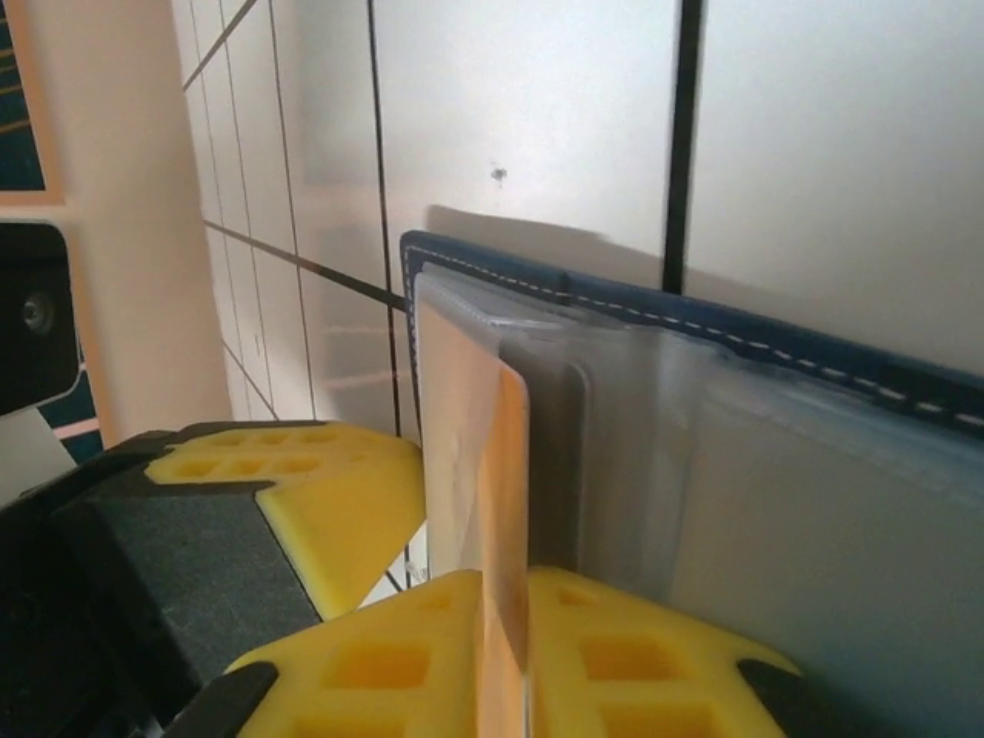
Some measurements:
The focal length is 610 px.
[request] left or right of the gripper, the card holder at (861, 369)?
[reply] right
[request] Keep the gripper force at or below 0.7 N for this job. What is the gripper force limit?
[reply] 0.7 N
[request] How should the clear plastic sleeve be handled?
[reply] Grip it lightly and move it slowly so the thin plastic doesn't crease or tear.
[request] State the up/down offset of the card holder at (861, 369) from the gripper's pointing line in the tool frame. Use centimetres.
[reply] up by 5
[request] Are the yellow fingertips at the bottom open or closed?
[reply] Closed on a thin sheet
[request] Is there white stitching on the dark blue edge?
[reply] Yes, a line of pale stitches runs along the dark blue edge.
